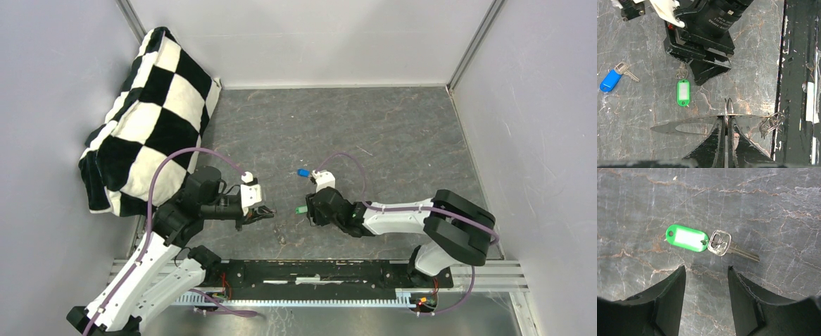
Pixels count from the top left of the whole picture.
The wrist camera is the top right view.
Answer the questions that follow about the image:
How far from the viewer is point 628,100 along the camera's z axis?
0.382 metres

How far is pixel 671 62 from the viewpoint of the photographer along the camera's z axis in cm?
39.7

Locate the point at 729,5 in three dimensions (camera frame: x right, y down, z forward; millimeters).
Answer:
(24, -89, 240)

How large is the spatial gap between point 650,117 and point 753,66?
0.663ft

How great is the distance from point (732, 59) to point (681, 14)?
156mm

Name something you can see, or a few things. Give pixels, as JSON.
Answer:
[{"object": "keyring", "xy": [728, 104]}]

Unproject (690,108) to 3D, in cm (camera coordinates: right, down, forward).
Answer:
(-3.2, 4.2, 36.4)

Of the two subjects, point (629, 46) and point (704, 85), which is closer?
point (704, 85)

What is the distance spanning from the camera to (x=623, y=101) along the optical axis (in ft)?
1.256

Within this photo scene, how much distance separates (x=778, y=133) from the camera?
1.089ft

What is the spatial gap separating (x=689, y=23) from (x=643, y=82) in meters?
0.179

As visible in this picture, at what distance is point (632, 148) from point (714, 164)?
320mm

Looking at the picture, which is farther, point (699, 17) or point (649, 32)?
point (649, 32)

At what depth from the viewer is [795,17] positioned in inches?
15.73

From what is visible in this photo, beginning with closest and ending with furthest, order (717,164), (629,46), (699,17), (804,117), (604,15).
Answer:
(717,164), (699,17), (804,117), (629,46), (604,15)

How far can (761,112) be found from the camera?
1.140 feet

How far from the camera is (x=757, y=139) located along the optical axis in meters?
0.333

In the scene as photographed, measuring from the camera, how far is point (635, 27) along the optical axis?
0.432 m
